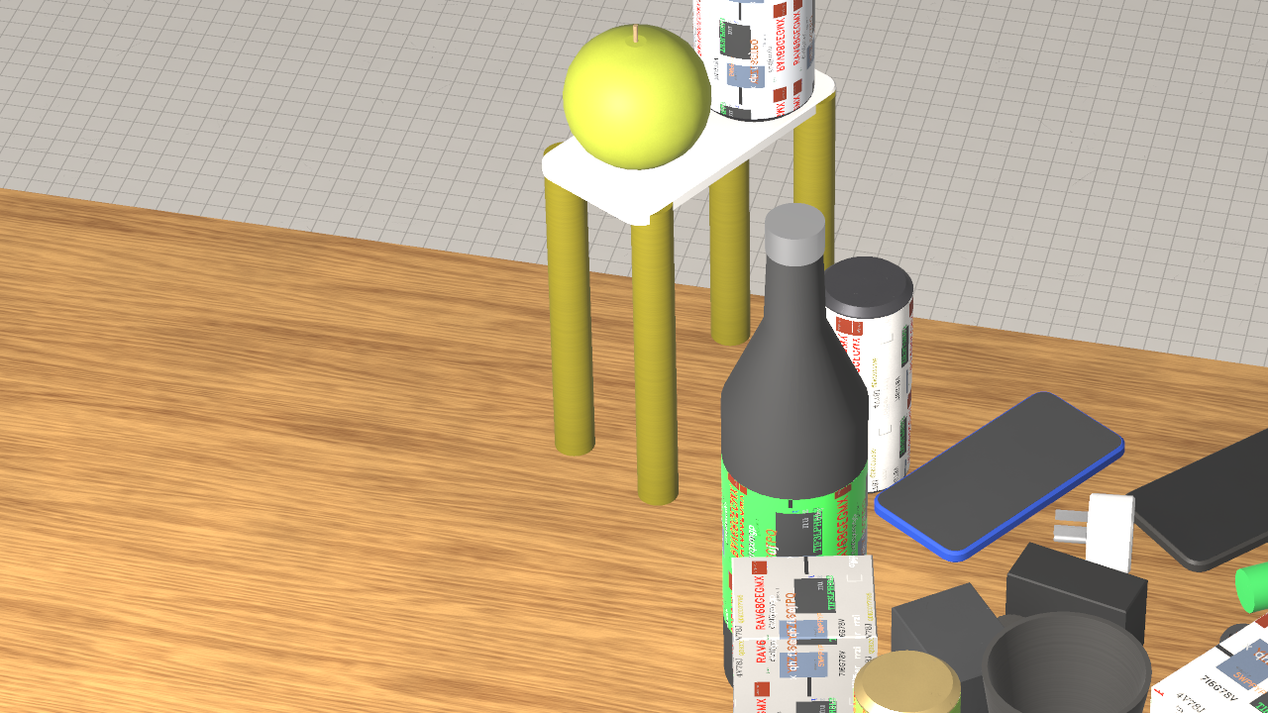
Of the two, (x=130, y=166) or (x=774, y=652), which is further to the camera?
(x=130, y=166)

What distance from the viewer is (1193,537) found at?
8.728ft

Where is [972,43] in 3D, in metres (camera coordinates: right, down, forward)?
(0.308, -0.286, 4.411)

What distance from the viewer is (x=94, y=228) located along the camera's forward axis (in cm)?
290.9

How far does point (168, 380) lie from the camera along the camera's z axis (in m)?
2.796

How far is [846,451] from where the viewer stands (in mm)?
2468

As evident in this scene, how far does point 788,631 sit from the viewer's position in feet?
8.001

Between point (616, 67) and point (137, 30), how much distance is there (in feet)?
6.409

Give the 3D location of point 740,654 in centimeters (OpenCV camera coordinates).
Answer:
(5.4, 15.0, 244.2)

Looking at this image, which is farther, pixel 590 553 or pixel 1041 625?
pixel 590 553

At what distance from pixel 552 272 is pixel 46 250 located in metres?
0.387

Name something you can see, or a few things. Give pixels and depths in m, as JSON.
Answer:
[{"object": "bottle", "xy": [792, 420], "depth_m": 2.449}]

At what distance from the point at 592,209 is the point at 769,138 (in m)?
1.608

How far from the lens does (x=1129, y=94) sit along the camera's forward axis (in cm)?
434.5

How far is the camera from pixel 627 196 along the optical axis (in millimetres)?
2584

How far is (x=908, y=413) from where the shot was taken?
8.814 ft

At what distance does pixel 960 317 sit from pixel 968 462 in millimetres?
1396
